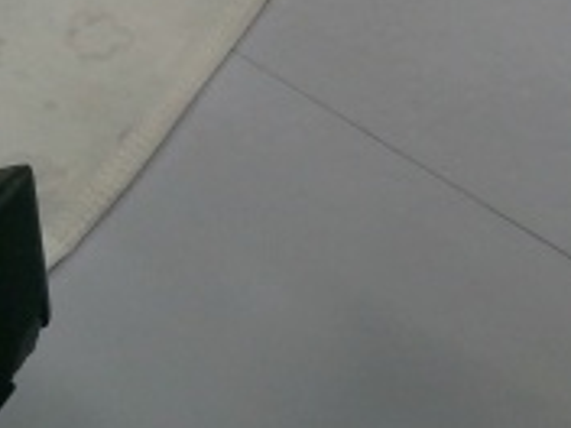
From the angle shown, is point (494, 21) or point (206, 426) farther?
point (494, 21)

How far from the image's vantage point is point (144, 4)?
0.182 m

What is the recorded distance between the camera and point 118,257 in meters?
0.167

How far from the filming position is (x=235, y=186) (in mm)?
171

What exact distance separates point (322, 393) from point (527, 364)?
0.046m

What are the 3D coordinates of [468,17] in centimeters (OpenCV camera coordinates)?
(4.9, -5.2, 18.0)

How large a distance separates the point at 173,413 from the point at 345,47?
9.7 centimetres

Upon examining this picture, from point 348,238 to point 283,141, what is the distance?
0.095 ft

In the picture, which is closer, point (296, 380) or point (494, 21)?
point (296, 380)

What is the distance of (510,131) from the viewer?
6.77 inches

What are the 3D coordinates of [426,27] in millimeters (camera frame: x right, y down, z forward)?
(37, -49, 180)

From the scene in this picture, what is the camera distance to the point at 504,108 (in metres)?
0.173

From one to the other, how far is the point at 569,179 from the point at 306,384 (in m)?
0.079

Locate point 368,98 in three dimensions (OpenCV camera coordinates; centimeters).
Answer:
(2.1, -2.9, 17.5)

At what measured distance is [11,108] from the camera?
175 mm

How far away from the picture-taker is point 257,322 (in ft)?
0.533

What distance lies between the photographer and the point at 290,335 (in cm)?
16.1

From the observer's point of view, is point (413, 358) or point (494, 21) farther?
point (494, 21)

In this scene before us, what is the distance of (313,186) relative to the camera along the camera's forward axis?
17.0cm

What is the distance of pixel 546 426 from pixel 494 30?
0.097 m

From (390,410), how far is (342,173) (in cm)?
5.5
